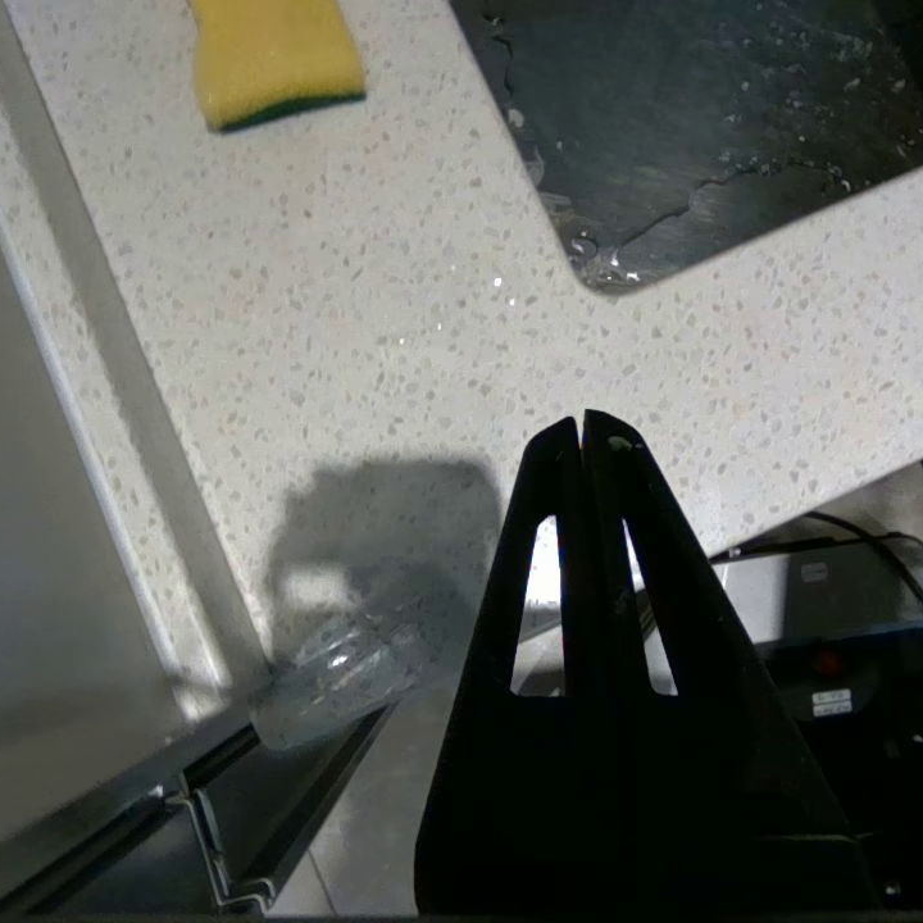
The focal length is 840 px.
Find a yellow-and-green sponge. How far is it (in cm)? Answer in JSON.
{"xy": [272, 58], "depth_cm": 29.5}
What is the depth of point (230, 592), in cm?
28.7
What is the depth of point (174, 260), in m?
0.306
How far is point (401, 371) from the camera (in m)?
0.304
